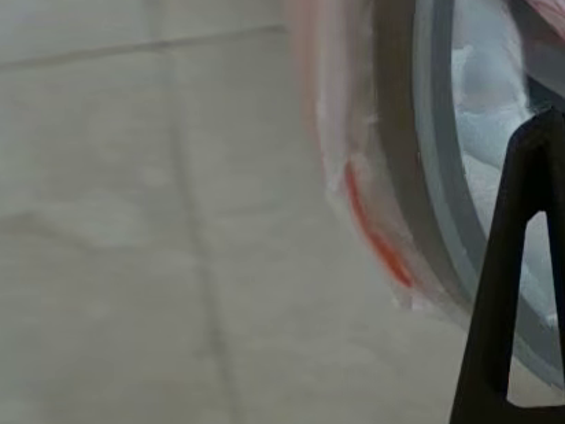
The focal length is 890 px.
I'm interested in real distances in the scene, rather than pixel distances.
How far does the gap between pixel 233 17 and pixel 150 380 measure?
0.22 m

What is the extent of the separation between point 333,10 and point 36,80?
29.4 centimetres

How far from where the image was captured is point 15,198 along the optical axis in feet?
1.66

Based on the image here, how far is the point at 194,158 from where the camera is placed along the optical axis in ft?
1.68

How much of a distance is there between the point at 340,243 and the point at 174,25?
0.16m

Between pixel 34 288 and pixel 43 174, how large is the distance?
6.5cm

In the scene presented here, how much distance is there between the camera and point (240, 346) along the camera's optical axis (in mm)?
560

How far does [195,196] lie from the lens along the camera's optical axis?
519mm

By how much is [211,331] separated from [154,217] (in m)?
0.08

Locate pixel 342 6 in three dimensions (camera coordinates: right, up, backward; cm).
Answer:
(1.4, 5.0, -21.7)

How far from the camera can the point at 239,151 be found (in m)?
0.51

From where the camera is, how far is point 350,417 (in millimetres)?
592

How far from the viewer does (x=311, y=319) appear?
1.838 feet

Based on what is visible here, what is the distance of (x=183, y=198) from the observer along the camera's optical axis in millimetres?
519

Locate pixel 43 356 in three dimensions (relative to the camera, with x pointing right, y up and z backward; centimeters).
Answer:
(-12.6, -7.9, -54.3)

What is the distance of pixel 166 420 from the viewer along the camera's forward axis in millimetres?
571

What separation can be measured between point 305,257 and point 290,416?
0.11m

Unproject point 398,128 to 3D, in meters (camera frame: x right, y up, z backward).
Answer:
(0.028, 0.020, -0.215)
